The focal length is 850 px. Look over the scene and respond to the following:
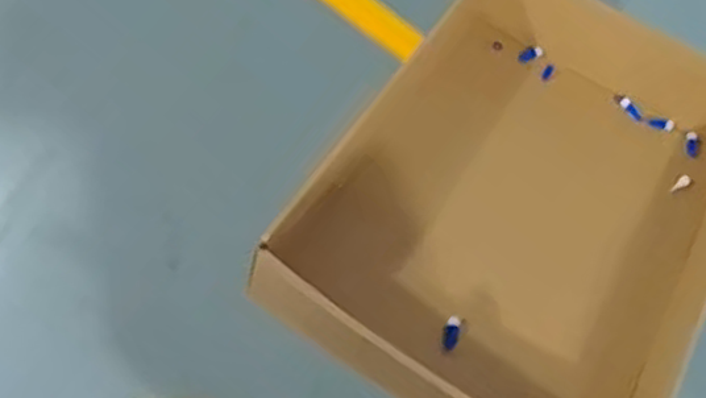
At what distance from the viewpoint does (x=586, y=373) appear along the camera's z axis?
0.771 metres

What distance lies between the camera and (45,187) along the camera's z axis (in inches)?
60.76

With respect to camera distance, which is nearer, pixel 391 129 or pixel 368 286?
pixel 368 286

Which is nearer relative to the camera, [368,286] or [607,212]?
[368,286]

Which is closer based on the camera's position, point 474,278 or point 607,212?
point 474,278

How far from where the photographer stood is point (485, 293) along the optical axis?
31.48 inches

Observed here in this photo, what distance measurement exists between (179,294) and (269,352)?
0.193 m

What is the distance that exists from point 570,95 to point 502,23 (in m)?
0.116

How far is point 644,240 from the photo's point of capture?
34.14 inches

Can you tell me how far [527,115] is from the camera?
0.945 metres

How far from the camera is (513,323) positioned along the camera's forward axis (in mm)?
786

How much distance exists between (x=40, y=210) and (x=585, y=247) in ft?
3.446

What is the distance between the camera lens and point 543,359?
0.773 m

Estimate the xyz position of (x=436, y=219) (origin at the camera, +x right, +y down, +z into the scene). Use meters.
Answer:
(0.085, 0.020, 0.841)

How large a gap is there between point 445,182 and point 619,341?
0.232 m

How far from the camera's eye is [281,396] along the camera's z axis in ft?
4.413

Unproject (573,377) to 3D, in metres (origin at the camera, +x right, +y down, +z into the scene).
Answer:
(0.202, 0.163, 0.768)

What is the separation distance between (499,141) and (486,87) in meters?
0.072

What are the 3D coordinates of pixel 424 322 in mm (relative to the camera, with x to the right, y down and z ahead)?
(67, 112, 771)

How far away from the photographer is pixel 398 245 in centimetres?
80.3

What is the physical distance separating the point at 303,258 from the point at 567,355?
0.850ft
